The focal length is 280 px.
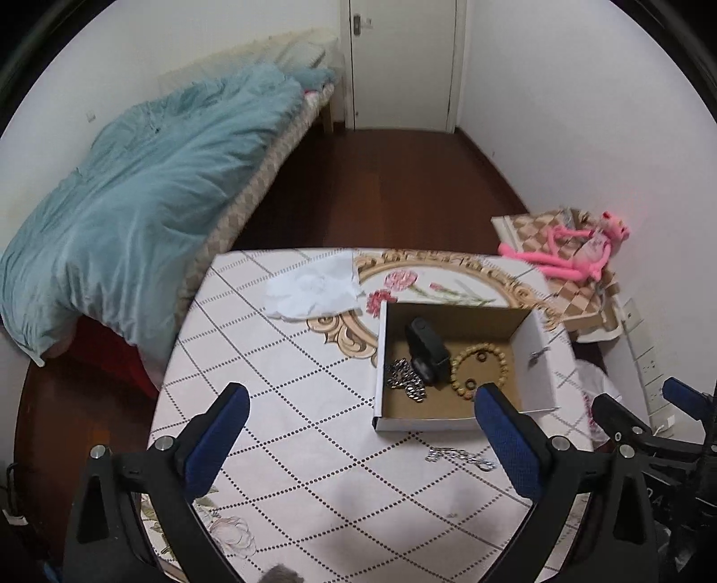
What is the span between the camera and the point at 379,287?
0.377m

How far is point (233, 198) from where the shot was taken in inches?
20.51

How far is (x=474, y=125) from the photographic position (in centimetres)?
156.7

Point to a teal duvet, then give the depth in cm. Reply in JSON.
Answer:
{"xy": [135, 202], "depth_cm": 29.2}

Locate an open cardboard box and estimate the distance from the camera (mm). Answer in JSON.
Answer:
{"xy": [540, 359], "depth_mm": 241}

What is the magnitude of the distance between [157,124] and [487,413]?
1.945m

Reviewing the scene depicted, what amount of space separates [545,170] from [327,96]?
129.8 cm

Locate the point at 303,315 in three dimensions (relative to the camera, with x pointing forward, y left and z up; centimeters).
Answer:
(34.4, 7.3, -1.4)

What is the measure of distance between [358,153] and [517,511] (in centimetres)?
189.3

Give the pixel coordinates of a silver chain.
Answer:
[406, 381]

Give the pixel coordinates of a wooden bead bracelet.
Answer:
(482, 359)

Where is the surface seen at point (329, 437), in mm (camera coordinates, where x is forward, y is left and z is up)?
(261, 32, -138)

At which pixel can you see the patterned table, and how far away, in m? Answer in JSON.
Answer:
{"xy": [287, 404], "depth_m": 0.282}

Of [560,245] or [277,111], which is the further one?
[560,245]

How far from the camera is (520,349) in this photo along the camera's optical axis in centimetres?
28.7

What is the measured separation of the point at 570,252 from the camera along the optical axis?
724 millimetres

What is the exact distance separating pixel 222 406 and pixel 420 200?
1358 mm

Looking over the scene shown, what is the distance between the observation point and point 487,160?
147.7 centimetres

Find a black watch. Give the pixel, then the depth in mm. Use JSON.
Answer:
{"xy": [426, 350], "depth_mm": 270}

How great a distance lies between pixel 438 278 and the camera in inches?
15.17

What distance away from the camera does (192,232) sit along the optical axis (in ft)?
1.280

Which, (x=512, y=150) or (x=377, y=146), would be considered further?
(x=377, y=146)

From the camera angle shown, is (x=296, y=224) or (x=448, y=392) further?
(x=296, y=224)
